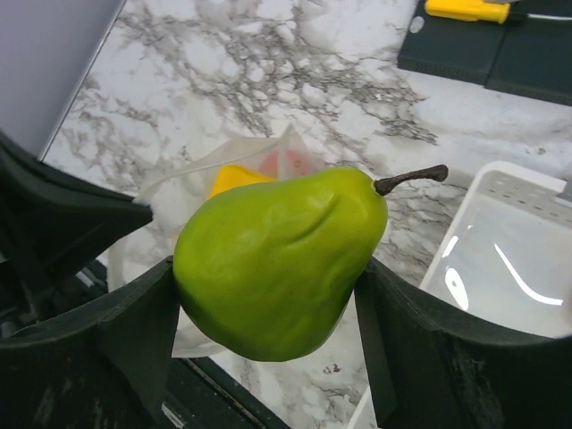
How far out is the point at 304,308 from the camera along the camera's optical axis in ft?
0.392

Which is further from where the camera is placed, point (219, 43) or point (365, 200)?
point (219, 43)

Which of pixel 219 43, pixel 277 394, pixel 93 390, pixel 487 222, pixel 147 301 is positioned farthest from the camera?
pixel 219 43

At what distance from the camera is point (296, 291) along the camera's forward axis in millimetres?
116

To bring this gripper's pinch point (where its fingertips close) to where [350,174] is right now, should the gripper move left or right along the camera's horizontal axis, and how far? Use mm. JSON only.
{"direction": "right", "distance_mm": 26}

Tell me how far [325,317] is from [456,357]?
6.8cm

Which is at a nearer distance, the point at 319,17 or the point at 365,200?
the point at 365,200

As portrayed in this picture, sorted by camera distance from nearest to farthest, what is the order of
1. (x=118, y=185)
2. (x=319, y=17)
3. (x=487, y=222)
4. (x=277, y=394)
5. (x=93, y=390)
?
(x=93, y=390)
(x=487, y=222)
(x=277, y=394)
(x=319, y=17)
(x=118, y=185)

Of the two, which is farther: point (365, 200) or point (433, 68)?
point (433, 68)

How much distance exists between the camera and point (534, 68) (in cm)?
35.5

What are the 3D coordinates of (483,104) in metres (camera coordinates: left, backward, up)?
(-0.219, -0.388, 0.126)

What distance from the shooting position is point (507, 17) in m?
0.357

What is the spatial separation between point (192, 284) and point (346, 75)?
1.300 feet

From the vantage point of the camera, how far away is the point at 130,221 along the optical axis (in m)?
0.240

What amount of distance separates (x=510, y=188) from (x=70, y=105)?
675 mm

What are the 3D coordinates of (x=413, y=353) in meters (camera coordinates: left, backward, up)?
(-0.029, -0.081, -0.032)

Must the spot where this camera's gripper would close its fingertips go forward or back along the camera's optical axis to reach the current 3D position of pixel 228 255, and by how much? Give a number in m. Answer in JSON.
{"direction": "back", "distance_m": 0.036}

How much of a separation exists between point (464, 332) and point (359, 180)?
0.057 metres

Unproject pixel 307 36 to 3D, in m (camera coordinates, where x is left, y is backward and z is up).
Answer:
(-0.024, -0.466, 0.242)

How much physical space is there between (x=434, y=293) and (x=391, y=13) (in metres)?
0.343

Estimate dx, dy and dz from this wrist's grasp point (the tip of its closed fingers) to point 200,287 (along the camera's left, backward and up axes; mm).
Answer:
(24, 32, -4)

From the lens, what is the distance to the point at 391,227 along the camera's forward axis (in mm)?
406

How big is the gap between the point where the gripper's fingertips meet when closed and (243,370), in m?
0.349

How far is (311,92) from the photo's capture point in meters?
0.455

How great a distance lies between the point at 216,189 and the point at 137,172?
9.50 inches

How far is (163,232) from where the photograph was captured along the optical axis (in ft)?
1.660

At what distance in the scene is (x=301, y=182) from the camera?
11.6 centimetres
